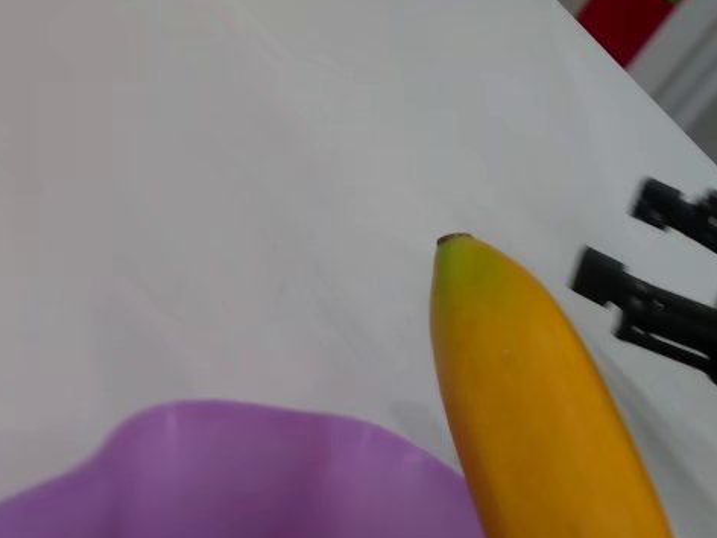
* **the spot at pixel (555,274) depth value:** 22 in
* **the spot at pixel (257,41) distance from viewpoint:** 23 in
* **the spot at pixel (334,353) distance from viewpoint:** 17 in
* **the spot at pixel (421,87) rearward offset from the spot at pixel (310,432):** 11 in
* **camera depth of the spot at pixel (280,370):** 16 in
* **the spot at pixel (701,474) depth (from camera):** 19 in
